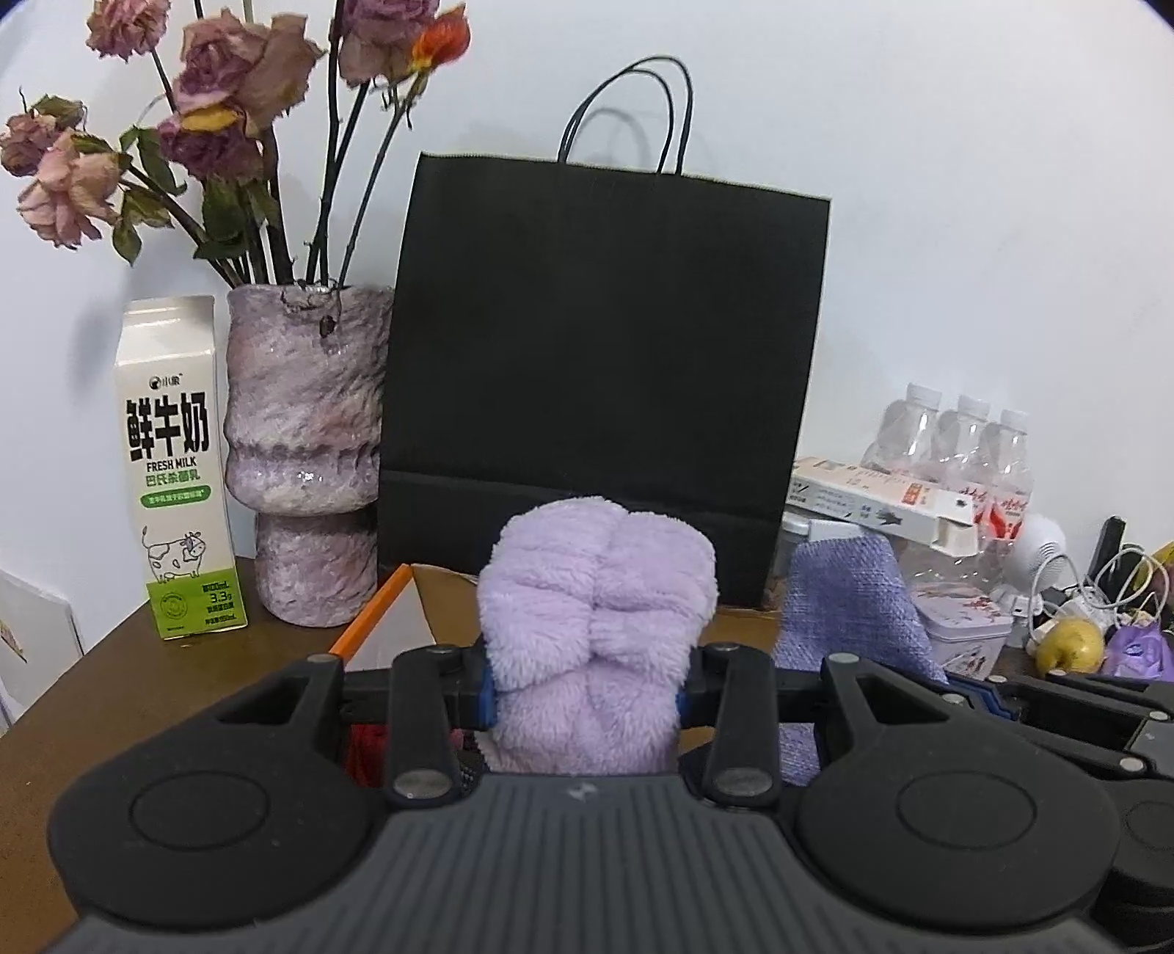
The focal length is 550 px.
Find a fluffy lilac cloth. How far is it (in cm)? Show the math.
Pixel: (596, 580)
Endpoints: (482, 637), (700, 635)
Size in pixels = sqrt((700 - 482)^2 + (637 - 635)^2) = 218 px
Physical size: about 4.7 cm
Distance = focal length * physical size / size in pixels = 550 * 4.7 / 218 = 11.9 cm
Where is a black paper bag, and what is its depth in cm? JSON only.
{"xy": [602, 382], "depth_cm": 30.7}
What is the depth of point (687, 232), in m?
0.280
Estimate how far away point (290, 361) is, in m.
0.286
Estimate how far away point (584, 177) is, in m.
0.277
